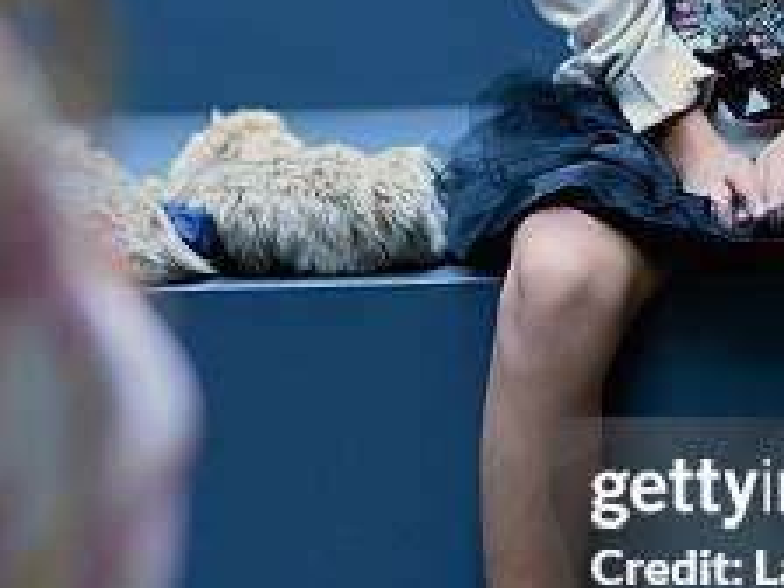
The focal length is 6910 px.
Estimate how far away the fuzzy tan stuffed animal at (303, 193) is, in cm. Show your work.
Edge pixels: (164, 189), (440, 198)
Actual size ~ 19.8 cm
Apparent size = sqrt((440 - 164)**2 + (198 - 189)**2) = 276 px
Depth = focal length * actual size / apparent size = 6910 * 19.8 / 276 = 495.7 cm
